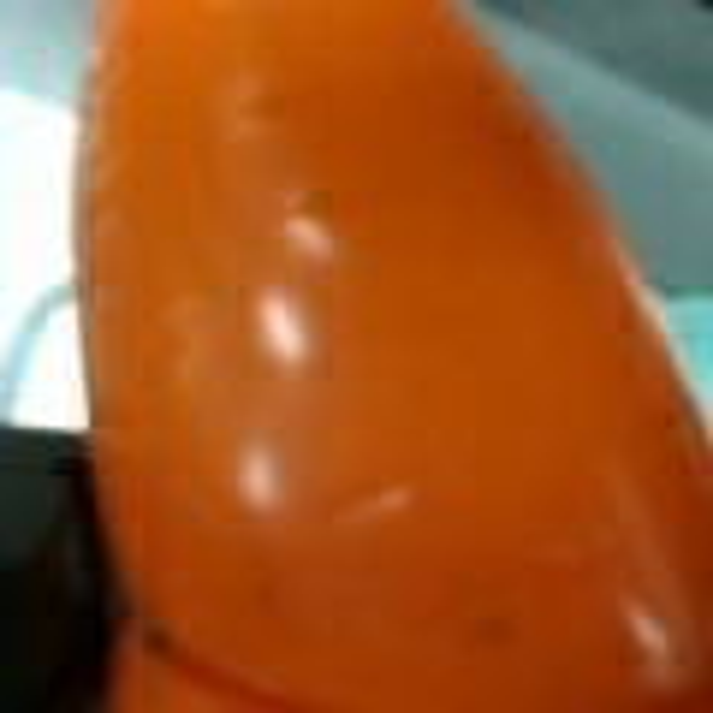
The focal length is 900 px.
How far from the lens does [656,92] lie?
0.189m

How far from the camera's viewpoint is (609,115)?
0.191 meters

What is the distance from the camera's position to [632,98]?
0.623ft

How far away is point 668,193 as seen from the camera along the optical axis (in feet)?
0.631
